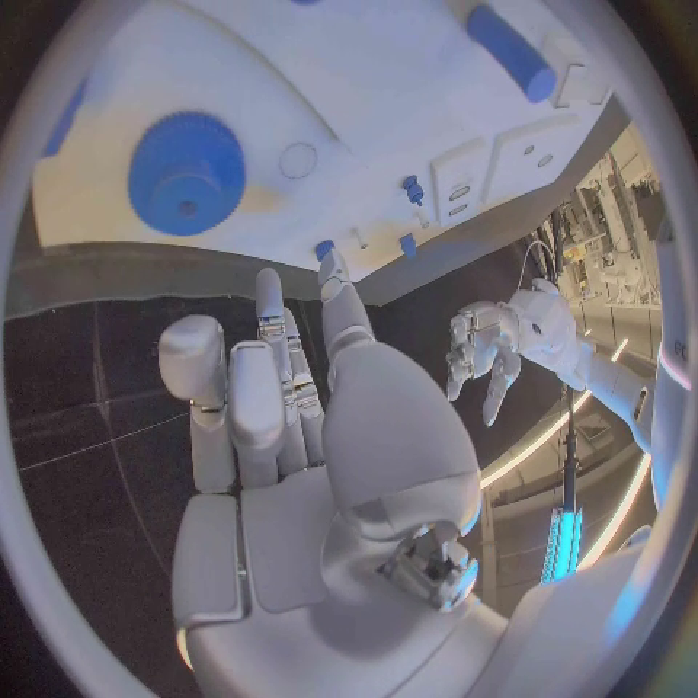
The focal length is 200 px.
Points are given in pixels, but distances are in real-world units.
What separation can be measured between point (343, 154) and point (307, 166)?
0.078ft

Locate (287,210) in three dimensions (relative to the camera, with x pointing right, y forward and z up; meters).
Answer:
(-0.041, 0.129, 0.082)

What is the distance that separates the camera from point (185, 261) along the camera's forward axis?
0.12 meters

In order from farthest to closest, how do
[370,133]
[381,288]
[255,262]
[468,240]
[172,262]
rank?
1. [381,288]
2. [468,240]
3. [255,262]
4. [172,262]
5. [370,133]

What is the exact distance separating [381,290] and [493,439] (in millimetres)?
1164

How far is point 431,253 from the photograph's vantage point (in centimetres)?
35.8

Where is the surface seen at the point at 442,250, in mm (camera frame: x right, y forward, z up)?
(211, 362, 165)

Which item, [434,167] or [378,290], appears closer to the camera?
[434,167]

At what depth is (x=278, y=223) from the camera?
0.14 m

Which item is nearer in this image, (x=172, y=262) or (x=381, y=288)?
(x=172, y=262)

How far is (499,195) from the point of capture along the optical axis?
18.4cm

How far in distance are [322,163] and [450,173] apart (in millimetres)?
122

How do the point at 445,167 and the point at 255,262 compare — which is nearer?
the point at 445,167

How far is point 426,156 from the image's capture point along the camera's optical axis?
117 millimetres

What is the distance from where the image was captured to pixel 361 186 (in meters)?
0.13

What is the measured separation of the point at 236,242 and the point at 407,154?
14.2 cm

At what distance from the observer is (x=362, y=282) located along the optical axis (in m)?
0.38

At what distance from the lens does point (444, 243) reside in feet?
1.05

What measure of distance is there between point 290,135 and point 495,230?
453 mm

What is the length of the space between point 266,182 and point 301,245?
81 mm

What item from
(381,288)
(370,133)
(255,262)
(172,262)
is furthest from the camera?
(381,288)

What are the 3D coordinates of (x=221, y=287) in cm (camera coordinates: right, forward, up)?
(-13.0, 18.4, 5.3)

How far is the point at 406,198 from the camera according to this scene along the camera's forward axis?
0.17m
